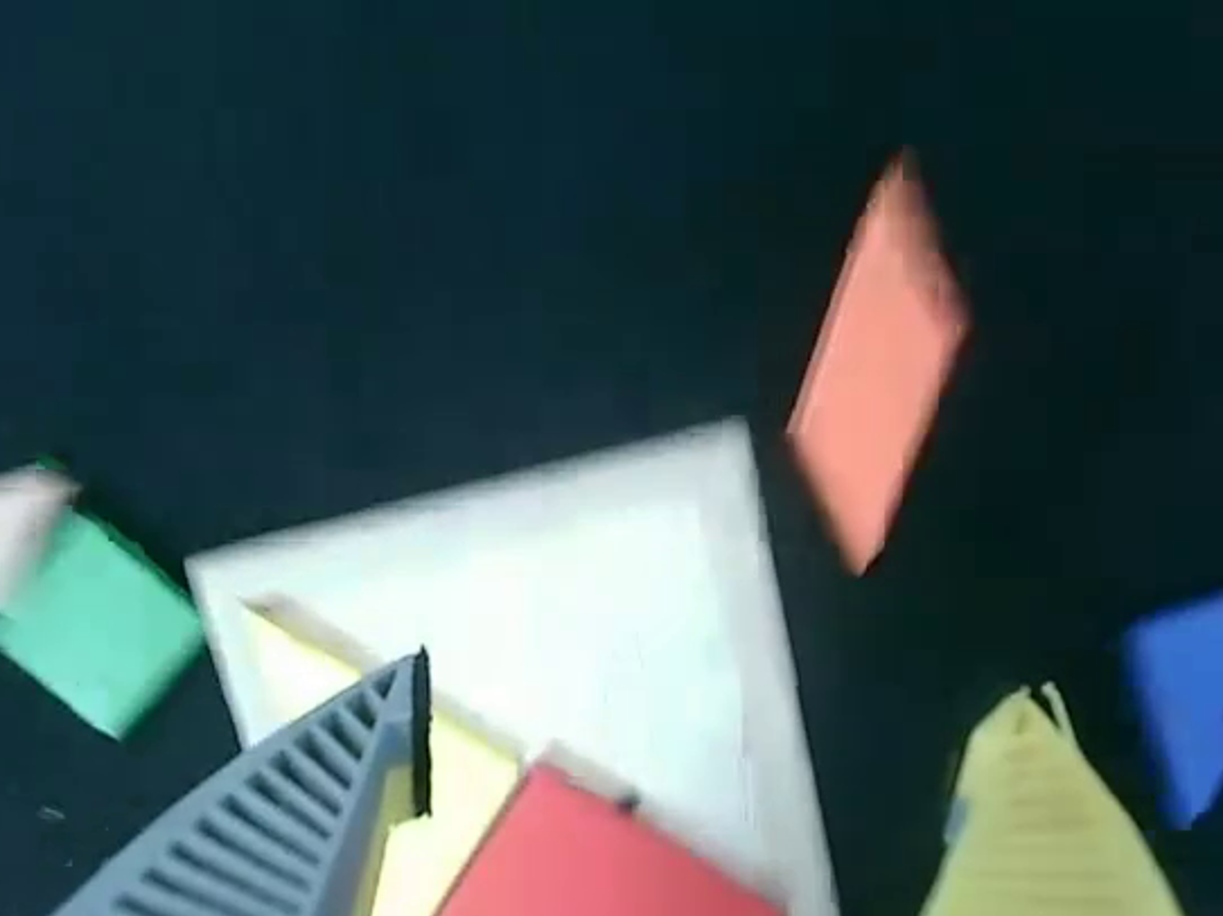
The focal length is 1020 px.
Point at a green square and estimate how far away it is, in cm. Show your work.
Location: (102, 630)
Edge pixels: (35, 573), (168, 684)
Span in the image = sqrt((168 - 35)^2 + (684 - 573)^2) = 173 px
Actual span: about 3.6 cm
Distance from the camera = focal length * actual span / span in the image = 1020 * 3.6 / 173 = 21.2 cm
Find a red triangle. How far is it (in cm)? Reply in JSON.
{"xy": [574, 885], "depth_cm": 23.6}
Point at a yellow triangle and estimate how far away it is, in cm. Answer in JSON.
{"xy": [472, 772], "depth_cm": 23.0}
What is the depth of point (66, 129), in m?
0.193
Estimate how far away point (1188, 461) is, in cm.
21.4
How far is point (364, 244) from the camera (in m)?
0.200
